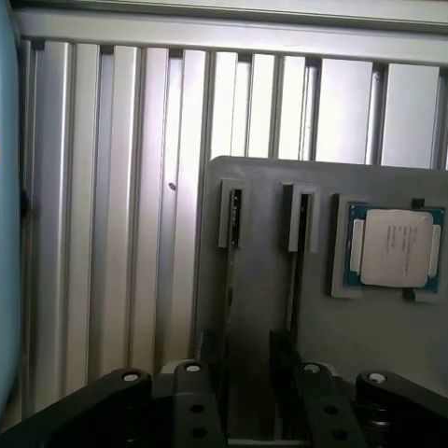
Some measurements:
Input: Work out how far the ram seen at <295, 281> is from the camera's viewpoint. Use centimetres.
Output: about 20.2 centimetres
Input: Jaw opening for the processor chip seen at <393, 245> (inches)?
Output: about 1.5 inches
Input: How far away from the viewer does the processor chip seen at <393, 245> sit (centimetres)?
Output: about 19.9 centimetres
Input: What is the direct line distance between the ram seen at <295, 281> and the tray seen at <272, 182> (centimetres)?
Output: about 5.7 centimetres
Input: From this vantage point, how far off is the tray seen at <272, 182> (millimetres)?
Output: about 210 millimetres
